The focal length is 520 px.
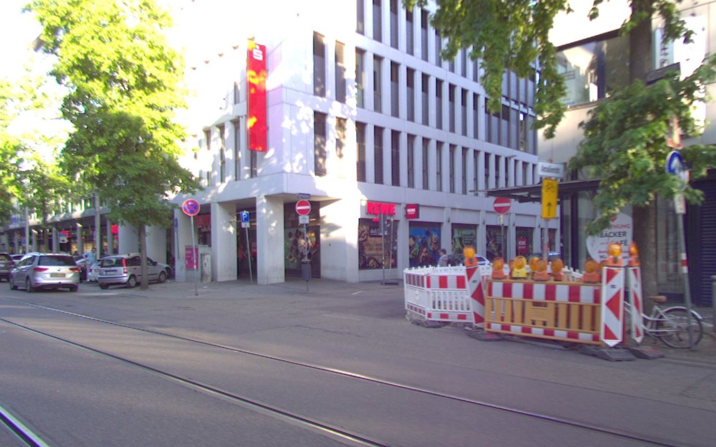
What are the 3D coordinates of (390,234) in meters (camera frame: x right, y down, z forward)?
(1.50, 0.51, 23.62)

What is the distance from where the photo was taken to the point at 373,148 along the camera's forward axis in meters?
25.8

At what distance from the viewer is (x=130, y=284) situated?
2442 centimetres

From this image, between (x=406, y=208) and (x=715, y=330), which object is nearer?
(x=715, y=330)

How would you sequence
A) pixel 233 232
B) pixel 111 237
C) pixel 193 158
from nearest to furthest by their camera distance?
pixel 233 232, pixel 193 158, pixel 111 237

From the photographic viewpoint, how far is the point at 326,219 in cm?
2523

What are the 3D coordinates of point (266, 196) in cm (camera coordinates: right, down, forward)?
(-391, -114, 2284)

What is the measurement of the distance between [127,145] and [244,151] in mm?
4816

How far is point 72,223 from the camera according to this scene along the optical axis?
45085mm

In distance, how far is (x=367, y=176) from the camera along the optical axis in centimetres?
2545

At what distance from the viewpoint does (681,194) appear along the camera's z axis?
7.13 m

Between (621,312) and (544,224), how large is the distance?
32899 millimetres

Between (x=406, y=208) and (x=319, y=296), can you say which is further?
(x=406, y=208)

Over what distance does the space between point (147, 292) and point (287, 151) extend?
832 cm

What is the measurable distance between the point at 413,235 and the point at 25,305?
17.6 m

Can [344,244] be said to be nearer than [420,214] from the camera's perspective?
Yes

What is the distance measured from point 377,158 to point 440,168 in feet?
17.4

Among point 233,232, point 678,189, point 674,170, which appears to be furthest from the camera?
point 233,232

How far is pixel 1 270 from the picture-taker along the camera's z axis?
31.6 metres

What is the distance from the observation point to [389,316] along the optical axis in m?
12.2

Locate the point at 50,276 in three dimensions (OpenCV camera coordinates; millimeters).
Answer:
(-12456, 2131, 21939)

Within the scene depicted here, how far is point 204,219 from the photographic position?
2768 cm

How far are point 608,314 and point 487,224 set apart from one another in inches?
1032
